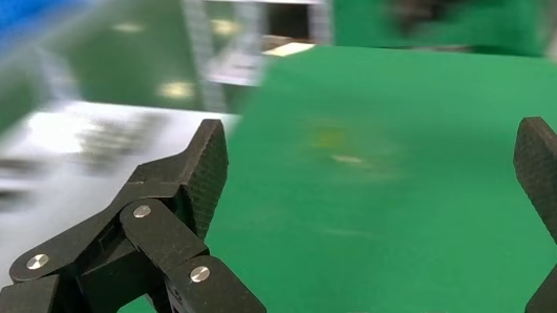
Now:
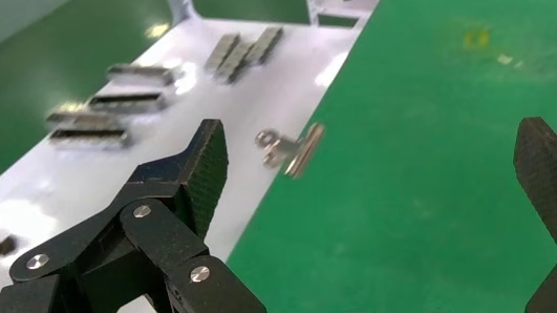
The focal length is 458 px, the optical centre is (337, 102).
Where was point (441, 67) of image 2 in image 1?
[291, 168]
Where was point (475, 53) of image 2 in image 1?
[324, 152]
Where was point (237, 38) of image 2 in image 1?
[109, 125]
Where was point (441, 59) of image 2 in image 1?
[292, 159]
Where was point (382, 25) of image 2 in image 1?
[245, 122]
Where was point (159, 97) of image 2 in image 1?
[15, 194]
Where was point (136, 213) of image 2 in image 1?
on the gripper
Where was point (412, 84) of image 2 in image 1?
[262, 186]
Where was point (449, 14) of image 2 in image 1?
[308, 110]
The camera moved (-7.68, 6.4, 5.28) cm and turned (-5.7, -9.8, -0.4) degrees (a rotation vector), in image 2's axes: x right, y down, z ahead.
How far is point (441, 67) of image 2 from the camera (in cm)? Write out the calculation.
In image 1: (291, 168)
Lens distortion: small
Corrected for the turn = (291, 168) rotated by (5.7, 9.8, 0.4) degrees = (369, 122)
Parallax in x = 369 - 441 = -72 px
Pixels from centre = 369 - 337 = 32 px
Depth = (focal length × move right - pixels from centre × move ahead) / parallax = (458 × (-7.68) - 32 × 5.28) / (-72) = (-3517.44 - 168.96) / (-72) = -3686.4 / (-72) = 51.2 cm
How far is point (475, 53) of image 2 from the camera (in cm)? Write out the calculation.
In image 1: (324, 152)
Lens distortion: small
Corrected for the turn = (324, 152) rotated by (5.7, 9.8, 0.4) degrees = (403, 107)
Parallax in x = 403 - 475 = -72 px
Pixels from centre = 403 - 337 = 66 px
Depth = (focal length × move right - pixels from centre × move ahead) / parallax = (458 × (-7.68) - 66 × 5.28) / (-72) = (-3517.44 - 348.48) / (-72) = -3865.92 / (-72) = 53.7 cm
